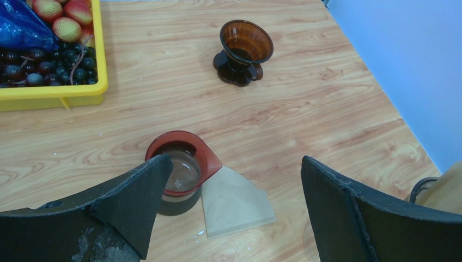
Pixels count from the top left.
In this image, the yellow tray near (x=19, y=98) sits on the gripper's left.
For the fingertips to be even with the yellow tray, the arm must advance six inches.
